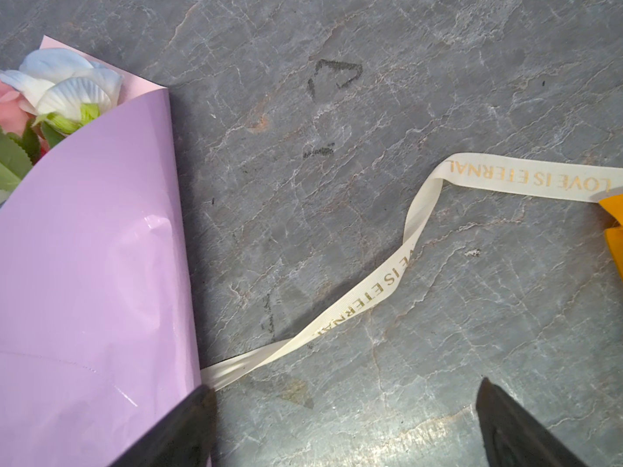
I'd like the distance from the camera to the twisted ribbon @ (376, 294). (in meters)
0.211 m from the camera.
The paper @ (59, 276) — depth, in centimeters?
It's 25.4 cm away.
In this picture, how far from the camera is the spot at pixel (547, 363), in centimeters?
Its depth is about 18.3 cm.
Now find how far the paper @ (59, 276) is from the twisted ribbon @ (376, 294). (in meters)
0.246 m
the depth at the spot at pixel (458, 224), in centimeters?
About 21.0 cm from the camera.
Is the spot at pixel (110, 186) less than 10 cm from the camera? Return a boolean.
False
